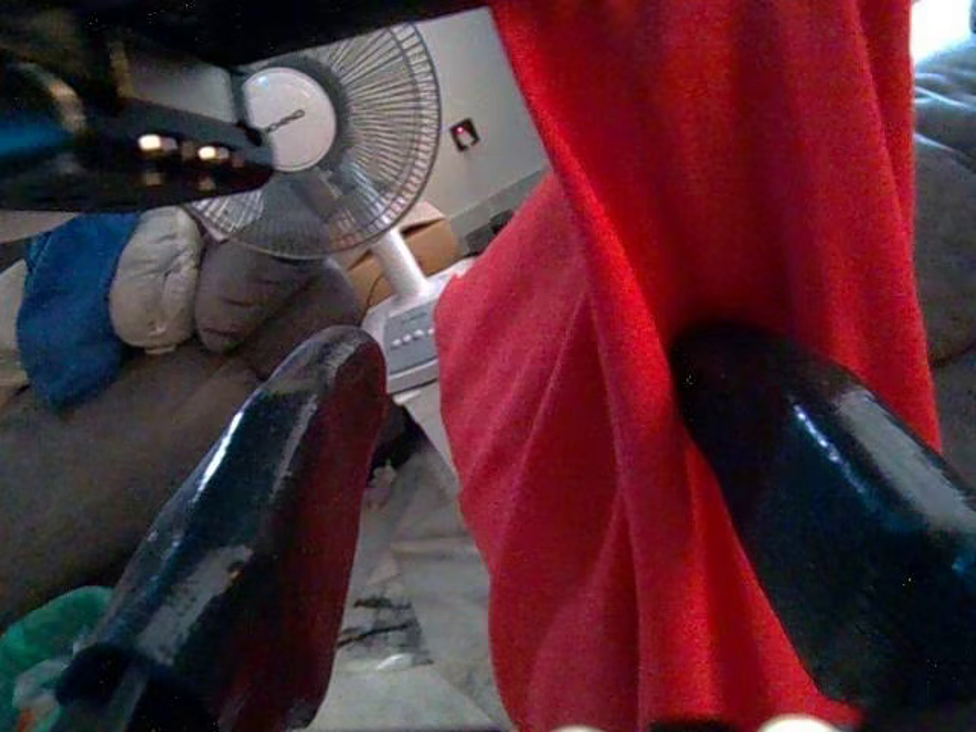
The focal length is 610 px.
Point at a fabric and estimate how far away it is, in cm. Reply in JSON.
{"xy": [154, 285], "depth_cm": 110.4}
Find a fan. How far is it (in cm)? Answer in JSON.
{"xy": [346, 110], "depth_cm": 74.8}
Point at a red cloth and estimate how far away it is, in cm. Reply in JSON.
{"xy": [726, 138], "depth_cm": 7.7}
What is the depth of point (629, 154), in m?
0.08
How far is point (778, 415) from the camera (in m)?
0.07
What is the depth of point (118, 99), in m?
0.06
